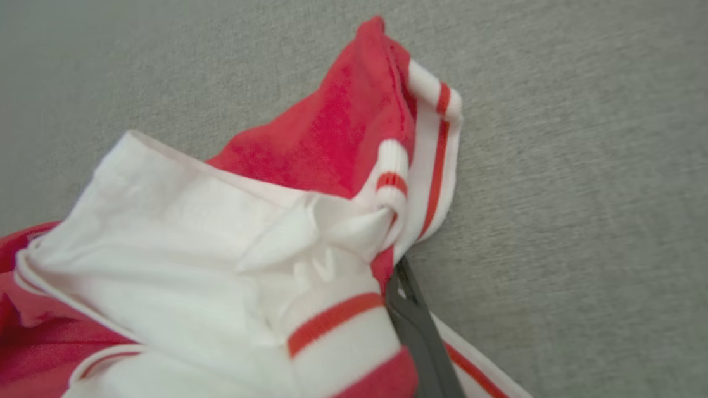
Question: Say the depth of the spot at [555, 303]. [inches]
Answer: 3.5 in from the camera.

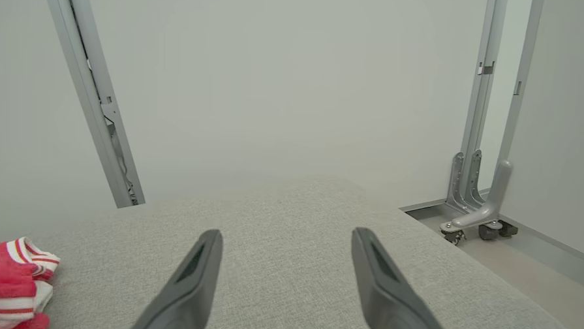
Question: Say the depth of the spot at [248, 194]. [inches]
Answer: 20.1 in from the camera.

